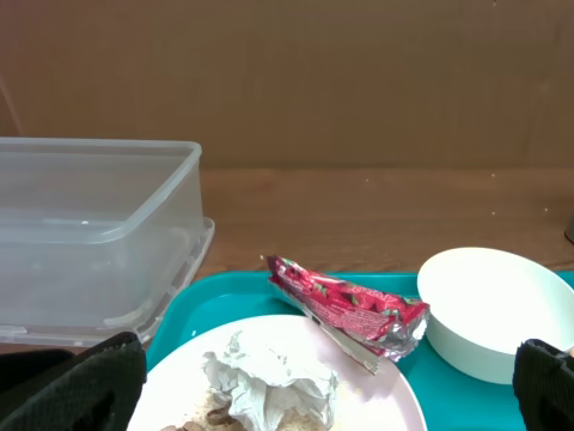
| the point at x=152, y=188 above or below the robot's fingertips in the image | above |
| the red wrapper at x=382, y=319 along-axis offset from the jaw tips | 13.1 centimeters |
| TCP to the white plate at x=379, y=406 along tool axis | 10.2 centimeters |
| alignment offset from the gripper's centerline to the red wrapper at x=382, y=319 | right: 3.4 centimeters and down: 10.2 centimeters |
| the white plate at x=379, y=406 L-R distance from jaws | right: 3.2 centimeters |
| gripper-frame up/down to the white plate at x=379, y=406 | down: 15.0 centimeters |
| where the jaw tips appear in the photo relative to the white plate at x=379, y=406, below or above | above |
